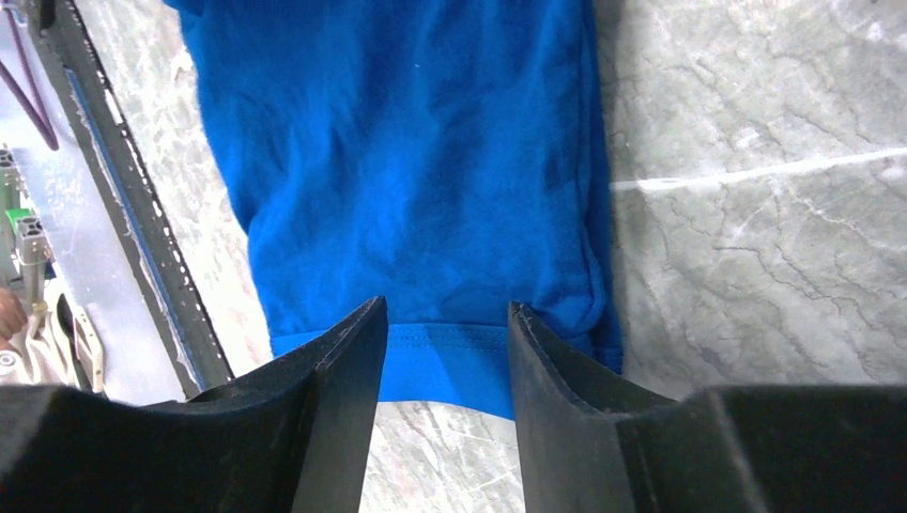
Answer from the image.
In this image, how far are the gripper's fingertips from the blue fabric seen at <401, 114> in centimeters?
6.6 cm
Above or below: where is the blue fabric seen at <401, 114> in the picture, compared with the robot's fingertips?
above
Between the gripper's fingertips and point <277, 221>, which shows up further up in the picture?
point <277, 221>
